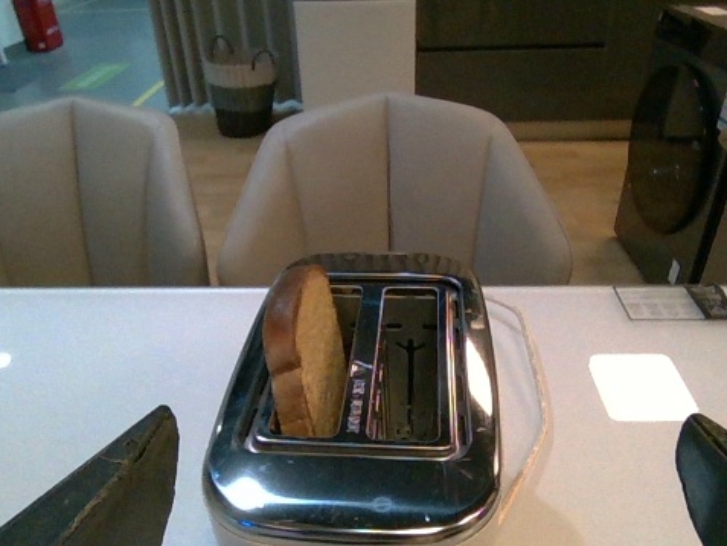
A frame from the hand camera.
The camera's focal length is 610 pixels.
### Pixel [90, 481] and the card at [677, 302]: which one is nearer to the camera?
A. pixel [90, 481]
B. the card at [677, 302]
A.

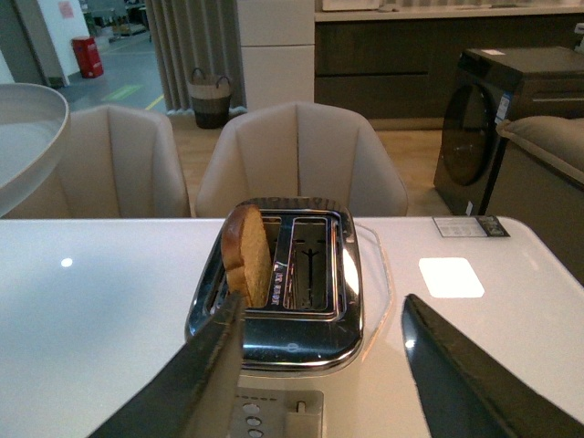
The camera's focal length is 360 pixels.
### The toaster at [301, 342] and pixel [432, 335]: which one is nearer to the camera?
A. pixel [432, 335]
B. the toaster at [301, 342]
A.

